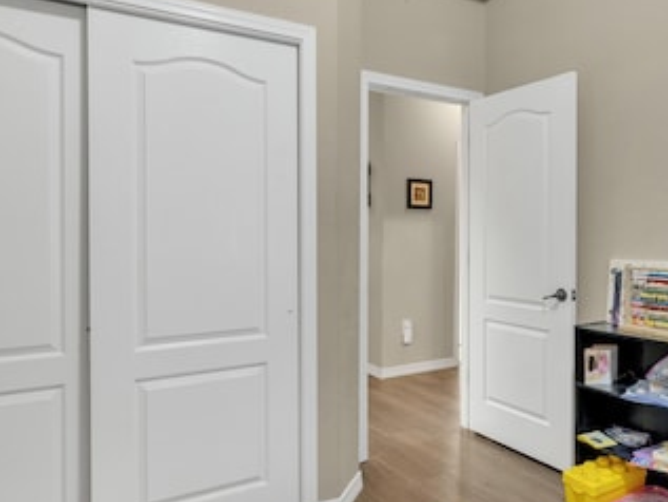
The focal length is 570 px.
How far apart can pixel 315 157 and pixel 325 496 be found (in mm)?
1465

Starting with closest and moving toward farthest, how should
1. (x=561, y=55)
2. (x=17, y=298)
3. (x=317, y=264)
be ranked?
(x=17, y=298) → (x=317, y=264) → (x=561, y=55)

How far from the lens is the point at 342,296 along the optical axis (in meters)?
2.56

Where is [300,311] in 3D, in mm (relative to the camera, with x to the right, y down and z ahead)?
(-128, 251, 2448)

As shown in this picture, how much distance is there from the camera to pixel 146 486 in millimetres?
2230

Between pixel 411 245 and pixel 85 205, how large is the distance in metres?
3.20

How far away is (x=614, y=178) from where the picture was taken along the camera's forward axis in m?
2.68

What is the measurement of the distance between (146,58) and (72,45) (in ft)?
0.78

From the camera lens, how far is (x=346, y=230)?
257 cm

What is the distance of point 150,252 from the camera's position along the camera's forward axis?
2210mm

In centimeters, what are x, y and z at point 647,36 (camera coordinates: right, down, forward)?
(148, -101, 247)

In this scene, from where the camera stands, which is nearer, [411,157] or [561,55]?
[561,55]

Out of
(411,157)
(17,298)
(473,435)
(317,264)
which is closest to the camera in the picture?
(17,298)

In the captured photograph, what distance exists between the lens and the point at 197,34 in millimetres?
2246

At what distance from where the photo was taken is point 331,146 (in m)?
2.48

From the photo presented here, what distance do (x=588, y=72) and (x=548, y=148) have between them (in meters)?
0.44

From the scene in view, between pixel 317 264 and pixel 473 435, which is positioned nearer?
pixel 317 264

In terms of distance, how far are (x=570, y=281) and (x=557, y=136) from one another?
0.74 meters

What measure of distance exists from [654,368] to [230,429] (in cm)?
187

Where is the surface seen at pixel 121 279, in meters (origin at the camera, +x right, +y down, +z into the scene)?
(-0.75, 0.10, 2.16)

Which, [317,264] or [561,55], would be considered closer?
[317,264]

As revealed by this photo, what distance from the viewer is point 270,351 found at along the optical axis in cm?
241

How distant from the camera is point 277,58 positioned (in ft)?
7.78
